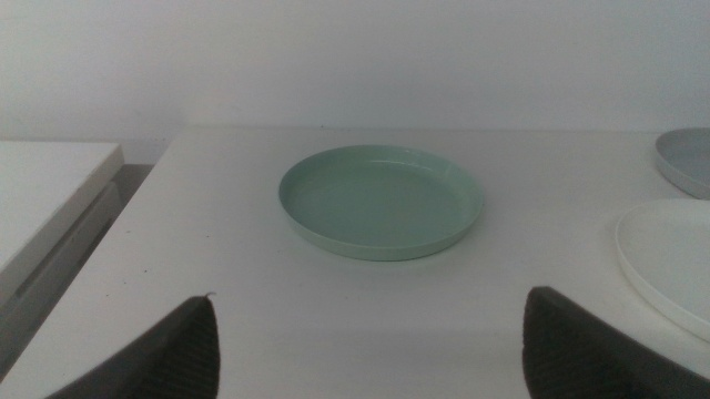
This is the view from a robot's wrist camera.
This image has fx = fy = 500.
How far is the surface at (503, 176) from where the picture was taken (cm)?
Around 53.5 cm.
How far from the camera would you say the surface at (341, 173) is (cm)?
I'd estimate 52.5 cm.
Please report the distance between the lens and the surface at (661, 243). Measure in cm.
The depth is 42.6 cm.
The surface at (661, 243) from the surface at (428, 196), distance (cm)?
20.1 cm
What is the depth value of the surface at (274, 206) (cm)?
That's 47.5 cm.
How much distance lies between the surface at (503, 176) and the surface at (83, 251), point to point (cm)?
~42.7 cm
